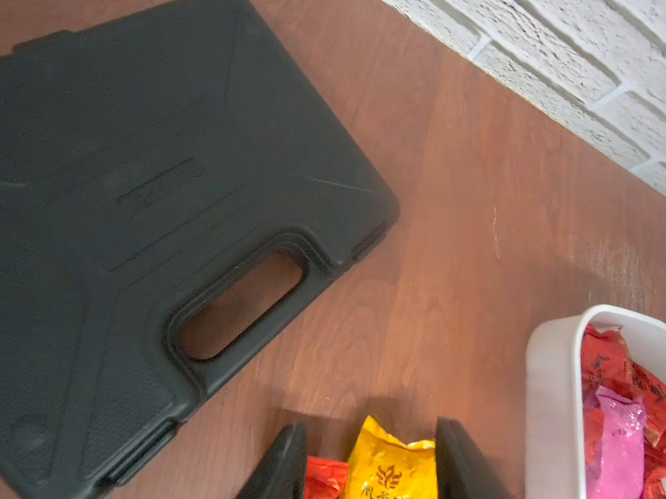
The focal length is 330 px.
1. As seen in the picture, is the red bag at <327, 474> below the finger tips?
Yes.
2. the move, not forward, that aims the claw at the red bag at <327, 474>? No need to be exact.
The gripper is lined up with the red bag at <327, 474> once it moves 3 cm left and 13 cm down.
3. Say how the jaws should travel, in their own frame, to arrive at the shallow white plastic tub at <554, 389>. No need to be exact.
Measured from the fingertips in the gripper's frame, the shallow white plastic tub at <554, 389> lies 15 cm right, 14 cm down and 13 cm forward.
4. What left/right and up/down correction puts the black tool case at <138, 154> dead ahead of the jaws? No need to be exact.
The planar move that aligns the end effector with the black tool case at <138, 154> is 12 cm left and 5 cm up.
